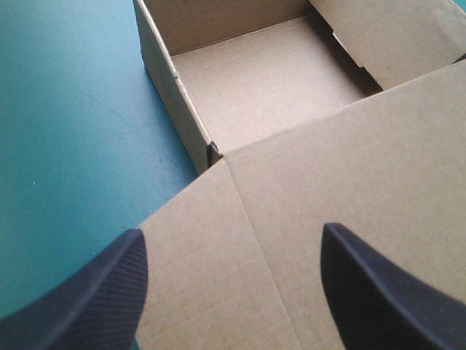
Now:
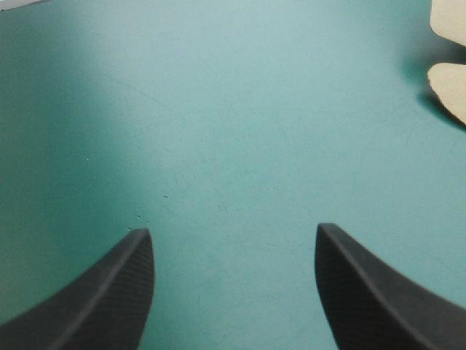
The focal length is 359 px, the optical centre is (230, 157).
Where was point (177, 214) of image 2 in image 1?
hidden
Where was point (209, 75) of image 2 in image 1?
hidden
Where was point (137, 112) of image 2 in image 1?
[89, 129]
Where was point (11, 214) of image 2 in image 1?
out of view
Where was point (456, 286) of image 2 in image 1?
hidden
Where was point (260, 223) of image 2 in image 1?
hidden
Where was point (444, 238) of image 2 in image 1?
hidden
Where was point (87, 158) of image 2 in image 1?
[35, 187]
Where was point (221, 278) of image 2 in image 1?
hidden
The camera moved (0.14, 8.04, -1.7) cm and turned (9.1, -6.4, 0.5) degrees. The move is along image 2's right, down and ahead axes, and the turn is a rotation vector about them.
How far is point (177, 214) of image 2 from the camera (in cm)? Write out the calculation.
In image 1: hidden, so can't triangulate
Depth ≈ 31.1 cm
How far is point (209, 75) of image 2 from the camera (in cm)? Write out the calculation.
In image 1: hidden, so can't triangulate
Depth ≈ 42.9 cm
